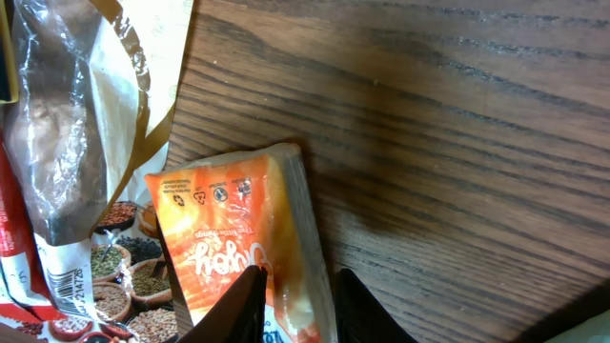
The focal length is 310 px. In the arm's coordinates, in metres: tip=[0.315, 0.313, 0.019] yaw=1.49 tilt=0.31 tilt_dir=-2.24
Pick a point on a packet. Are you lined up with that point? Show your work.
Packet: at (232, 201)
Where the gripper would land: (302, 281)
Gap right in the image ≈ -0.024 m
Gap up in the image ≈ 0.023 m
Image right, in the arm's axes = (cos(yaw), sin(yaw)) = (cos(1.49), sin(1.49)) = (0.081, 0.997)
Image up, in the arm's axes = (-sin(yaw), cos(yaw)) = (-0.997, 0.081)
Move = gap right × image right + gap up × image up = -0.024 × (0.081, 0.997) + 0.023 × (-0.997, 0.081) = (-0.025, -0.022) m
Target = tip + move = (0.315, 0.313) + (-0.025, -0.022) = (0.290, 0.291) m
Length of the move = √((-0.025)² + (-0.022)²) = 0.033 m
Lined up (within 0.02 m)? 0.033 ≥ 0.02, so no
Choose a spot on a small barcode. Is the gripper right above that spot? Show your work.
Small barcode: at (62, 282)
Where the gripper would land: (302, 281)
Gap right in the image ≈ -0.088 m
Gap up in the image ≈ -0.011 m
Image right, in the arm's axes = (cos(yaw), sin(yaw)) = (cos(1.49), sin(1.49)) = (0.081, 0.997)
Image up, in the arm's axes = (-sin(yaw), cos(yaw)) = (-0.997, 0.081)
Move = gap right × image right + gap up × image up = -0.088 × (0.081, 0.997) + (-0.011) × (-0.997, 0.081) = (0.004, -0.089) m
Target = tip + move = (0.315, 0.313) + (0.004, -0.089) = (0.319, 0.224) m
Length of the move = √(0.004² + (-0.089)²) = 0.089 m
Lined up (within 0.02 m)? 0.089 ≥ 0.02, so no
